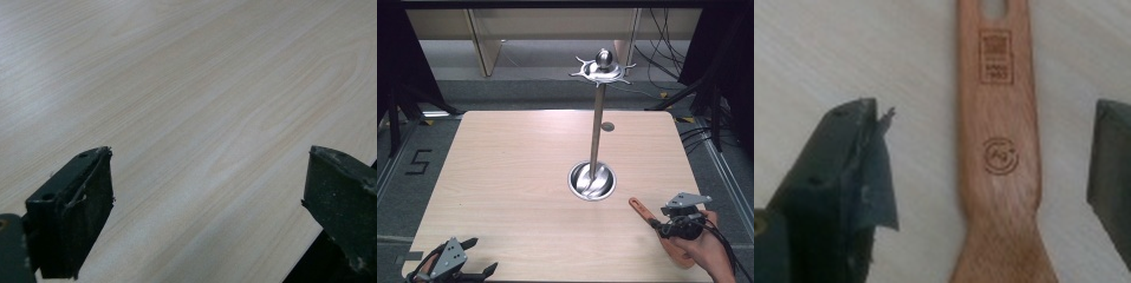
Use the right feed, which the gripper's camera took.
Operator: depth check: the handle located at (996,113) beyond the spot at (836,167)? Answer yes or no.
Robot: Yes
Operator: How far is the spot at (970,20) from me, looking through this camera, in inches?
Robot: Maybe 6.7 in.
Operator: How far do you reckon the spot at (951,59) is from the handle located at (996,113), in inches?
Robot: Best guess: 1.1 in.
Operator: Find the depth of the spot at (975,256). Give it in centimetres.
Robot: Looks like 14.7 cm.
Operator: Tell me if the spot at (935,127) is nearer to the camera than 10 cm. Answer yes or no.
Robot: No
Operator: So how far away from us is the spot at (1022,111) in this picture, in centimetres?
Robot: About 16.0 cm from the camera.
